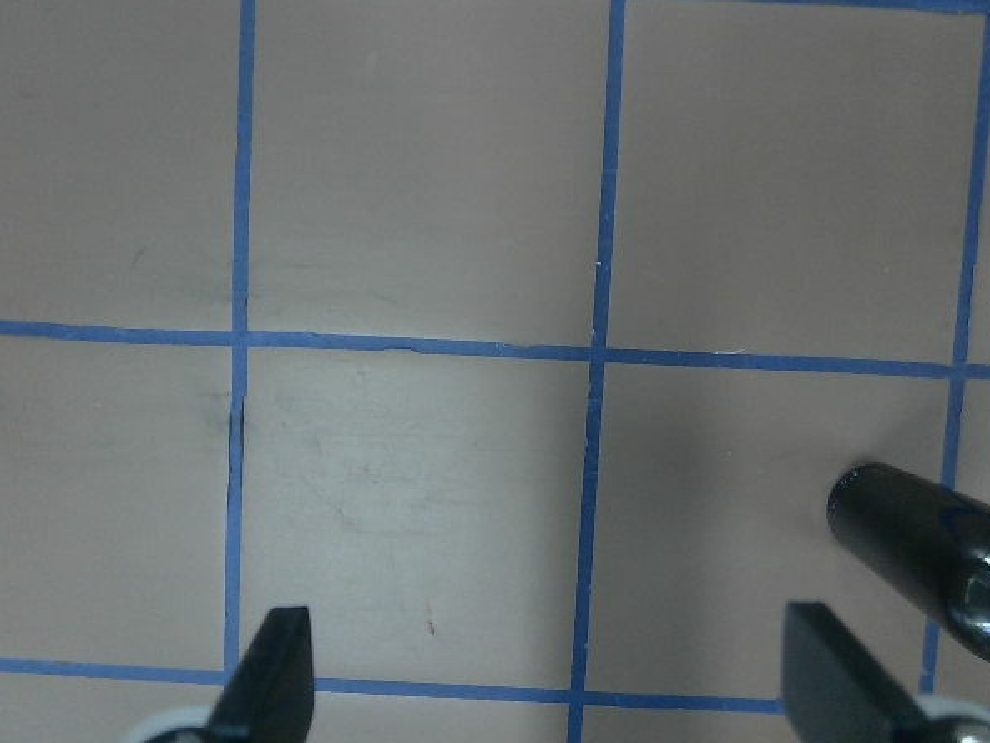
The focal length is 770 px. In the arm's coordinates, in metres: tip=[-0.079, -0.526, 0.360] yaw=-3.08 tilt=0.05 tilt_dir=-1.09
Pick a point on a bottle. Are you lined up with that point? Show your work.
Bottle: pixel (939, 543)
Going straight down, the gripper lands at: (512, 397)
Error right in the picture ≈ 0.220 m
Error up in the picture ≈ -0.063 m
Picture right, in the arm's axes = (cos(yaw), sin(yaw)) = (cos(-3.08), sin(-3.08)) = (-0.998, -0.062)
Picture up, in the arm's axes = (-sin(yaw), cos(yaw)) = (0.062, -0.998)
Move = error right · picture right + error up · picture up = 0.220 · (-0.998, -0.062) + (-0.063) · (0.062, -0.998) = (-0.223, 0.049) m
New position = tip + move = (-0.079, -0.526) + (-0.223, 0.049) = (-0.302, -0.477) m
Distance to move = √((-0.223)² + 0.049²) = 0.228 m
Lined up (within 0.02 m)? 0.228 ≥ 0.02, so no
